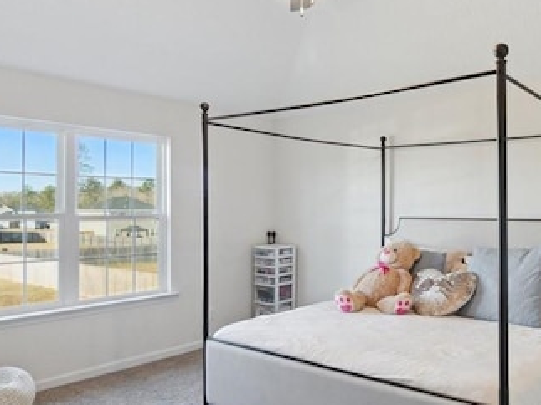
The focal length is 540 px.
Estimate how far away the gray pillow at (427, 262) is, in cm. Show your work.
Edge pixels: (413, 266), (445, 265)
Real size: about 23.4 cm
Size in pixels = sqrt((445 - 413)^2 + (266 - 265)^2) = 32 px
Distance from the camera = focal length * real size / size in pixels = 540 * 23.4 / 32 = 394.9 cm
